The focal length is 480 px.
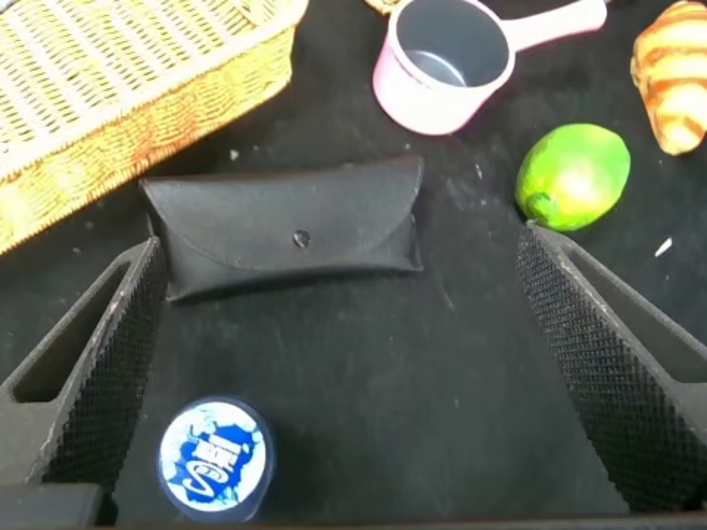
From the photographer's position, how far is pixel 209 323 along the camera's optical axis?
0.900 ft

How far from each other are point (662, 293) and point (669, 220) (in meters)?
0.064

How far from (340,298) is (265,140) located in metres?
0.122

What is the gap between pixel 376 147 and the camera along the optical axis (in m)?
0.345

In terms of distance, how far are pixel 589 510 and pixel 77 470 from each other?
308 millimetres

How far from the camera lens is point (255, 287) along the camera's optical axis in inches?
11.15

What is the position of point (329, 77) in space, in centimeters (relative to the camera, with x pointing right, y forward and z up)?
(-1.9, 35.6, 14.1)

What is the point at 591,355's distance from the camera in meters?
0.098

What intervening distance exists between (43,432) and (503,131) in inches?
14.75

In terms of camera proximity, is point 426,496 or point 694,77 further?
point 694,77

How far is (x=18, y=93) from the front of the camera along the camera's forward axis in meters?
0.283

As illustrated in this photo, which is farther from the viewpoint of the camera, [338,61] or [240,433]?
[338,61]

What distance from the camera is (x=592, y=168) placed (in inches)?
12.18

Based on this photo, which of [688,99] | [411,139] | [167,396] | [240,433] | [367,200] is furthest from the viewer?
[688,99]

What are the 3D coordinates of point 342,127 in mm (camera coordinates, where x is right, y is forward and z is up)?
(-9, 344, 99)

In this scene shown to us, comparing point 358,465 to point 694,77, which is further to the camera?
point 694,77

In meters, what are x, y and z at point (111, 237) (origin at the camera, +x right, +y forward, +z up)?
(-0.148, 0.275, 0.017)

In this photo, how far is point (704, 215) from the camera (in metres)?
0.396

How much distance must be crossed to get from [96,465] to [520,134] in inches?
14.79

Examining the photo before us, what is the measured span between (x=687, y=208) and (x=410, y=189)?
24.3cm

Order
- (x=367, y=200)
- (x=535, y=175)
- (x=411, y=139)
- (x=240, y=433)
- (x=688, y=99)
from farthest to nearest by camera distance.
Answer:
(x=688, y=99)
(x=411, y=139)
(x=535, y=175)
(x=367, y=200)
(x=240, y=433)

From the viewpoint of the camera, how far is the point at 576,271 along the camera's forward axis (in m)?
0.106

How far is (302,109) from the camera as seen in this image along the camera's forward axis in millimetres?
340
